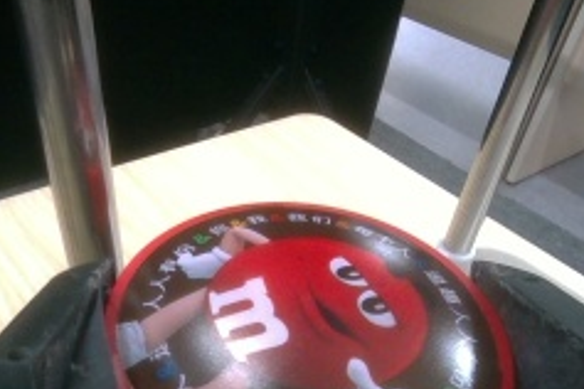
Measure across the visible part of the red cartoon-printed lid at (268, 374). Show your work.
Real size ≈ 5.8 cm
Edge pixels: (121, 374), (511, 374)
Apparent size = 511 − 121 = 390 px
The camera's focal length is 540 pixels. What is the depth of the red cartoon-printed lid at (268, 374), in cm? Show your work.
Depth = focal length × real size ÷ apparent size = 540 × 5.8 ÷ 390 = 8.0 cm
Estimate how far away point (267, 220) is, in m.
0.10
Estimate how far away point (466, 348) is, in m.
0.08
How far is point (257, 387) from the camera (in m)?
0.07
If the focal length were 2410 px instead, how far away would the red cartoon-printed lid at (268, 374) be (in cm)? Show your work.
Depth = focal length × real size ÷ apparent size = 2410 × 5.8 ÷ 390 = 35.8 cm
